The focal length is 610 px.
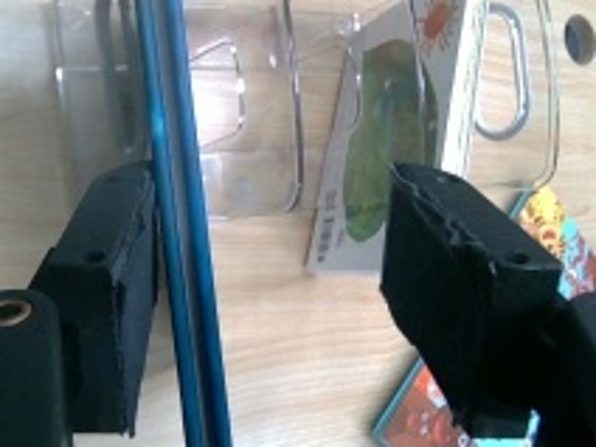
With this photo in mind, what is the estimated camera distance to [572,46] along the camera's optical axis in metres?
0.622

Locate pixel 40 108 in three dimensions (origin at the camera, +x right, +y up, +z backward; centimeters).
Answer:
(-15.1, 6.8, -34.0)

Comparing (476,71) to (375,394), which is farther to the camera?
(375,394)

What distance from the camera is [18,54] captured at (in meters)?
0.333

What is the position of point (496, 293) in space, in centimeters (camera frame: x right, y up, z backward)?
(2.4, -0.9, -7.9)

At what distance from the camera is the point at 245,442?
413 mm

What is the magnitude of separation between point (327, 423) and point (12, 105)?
11.98 inches

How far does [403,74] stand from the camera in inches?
14.91

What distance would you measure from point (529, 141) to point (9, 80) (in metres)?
0.303

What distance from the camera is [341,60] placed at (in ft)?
1.508

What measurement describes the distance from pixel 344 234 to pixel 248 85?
0.121 meters

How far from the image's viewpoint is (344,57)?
1.509 feet

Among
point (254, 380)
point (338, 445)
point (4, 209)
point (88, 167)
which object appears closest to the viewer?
point (4, 209)

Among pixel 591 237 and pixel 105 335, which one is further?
pixel 591 237

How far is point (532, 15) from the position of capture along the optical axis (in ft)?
1.178

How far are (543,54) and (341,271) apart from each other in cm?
17.0

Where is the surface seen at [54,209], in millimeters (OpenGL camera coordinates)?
(-143, 8, -343)

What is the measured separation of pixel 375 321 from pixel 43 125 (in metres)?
0.279

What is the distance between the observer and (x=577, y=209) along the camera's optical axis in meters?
0.619

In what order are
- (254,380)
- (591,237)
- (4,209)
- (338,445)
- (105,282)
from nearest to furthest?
1. (105,282)
2. (4,209)
3. (254,380)
4. (338,445)
5. (591,237)

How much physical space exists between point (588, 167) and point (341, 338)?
13.05 inches

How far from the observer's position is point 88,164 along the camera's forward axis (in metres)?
0.349

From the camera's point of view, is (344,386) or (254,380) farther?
(344,386)
